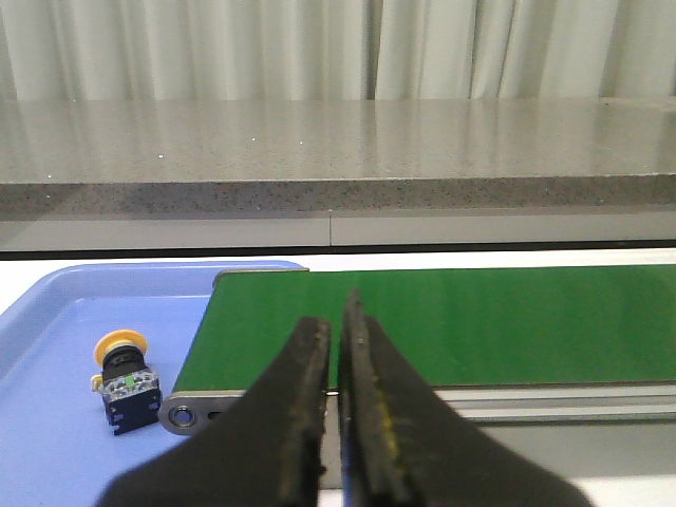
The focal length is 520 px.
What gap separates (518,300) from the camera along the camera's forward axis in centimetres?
38.9

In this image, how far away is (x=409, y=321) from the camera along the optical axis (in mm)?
365

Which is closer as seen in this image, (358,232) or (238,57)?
(358,232)

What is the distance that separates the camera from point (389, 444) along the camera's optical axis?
68mm

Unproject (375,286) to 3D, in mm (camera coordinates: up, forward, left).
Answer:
(-45, 411, -29)

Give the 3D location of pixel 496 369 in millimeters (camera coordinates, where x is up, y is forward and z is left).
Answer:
(-84, 313, -95)

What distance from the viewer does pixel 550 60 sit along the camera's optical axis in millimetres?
1030

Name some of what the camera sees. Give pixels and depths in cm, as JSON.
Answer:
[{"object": "blue tray", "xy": [48, 349], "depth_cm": 44.7}, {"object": "button", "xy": [124, 375], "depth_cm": 36.7}]

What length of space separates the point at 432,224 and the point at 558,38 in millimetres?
619

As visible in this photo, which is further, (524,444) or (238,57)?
(238,57)

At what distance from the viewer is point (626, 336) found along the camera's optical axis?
0.343 metres

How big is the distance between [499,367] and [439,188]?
30.7 centimetres

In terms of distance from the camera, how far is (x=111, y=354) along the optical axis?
0.388m

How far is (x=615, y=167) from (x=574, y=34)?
514mm

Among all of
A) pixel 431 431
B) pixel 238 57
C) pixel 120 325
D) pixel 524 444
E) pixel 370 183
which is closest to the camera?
pixel 431 431

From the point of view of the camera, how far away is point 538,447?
13.51 inches

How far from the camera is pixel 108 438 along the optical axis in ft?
1.157

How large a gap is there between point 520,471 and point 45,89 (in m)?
1.174
